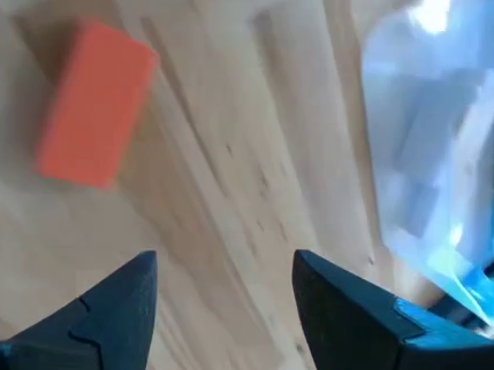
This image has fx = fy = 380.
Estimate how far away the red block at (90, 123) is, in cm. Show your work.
Actual size ≈ 6.1 cm
Opposite edges: (72, 180), (122, 31)
Size in the image = √((122 - 72)² + (180 - 31)²) = 157 px
Depth = focal length × actual size / size in the image = 380 × 6.1 / 157 = 14.8 cm
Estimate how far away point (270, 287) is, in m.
0.259
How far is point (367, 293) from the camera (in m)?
0.078
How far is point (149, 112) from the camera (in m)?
0.173
